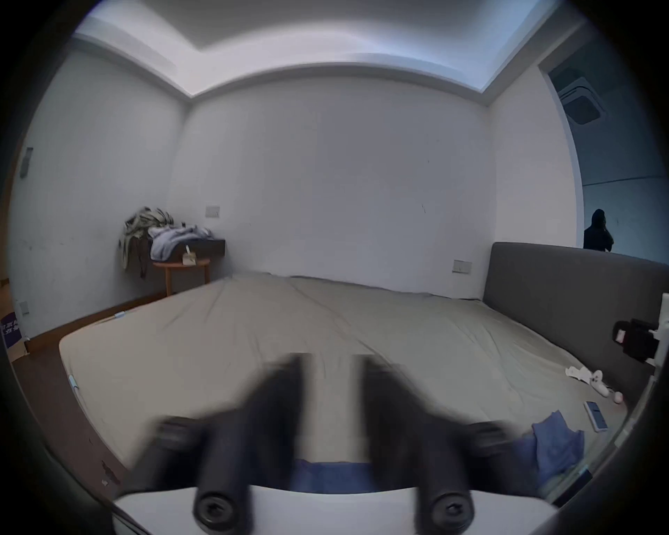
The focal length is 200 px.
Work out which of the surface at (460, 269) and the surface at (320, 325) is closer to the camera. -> surface at (320, 325)
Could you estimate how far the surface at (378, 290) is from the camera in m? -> 1.42
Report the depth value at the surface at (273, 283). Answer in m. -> 1.29
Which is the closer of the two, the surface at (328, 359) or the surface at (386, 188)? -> surface at (328, 359)
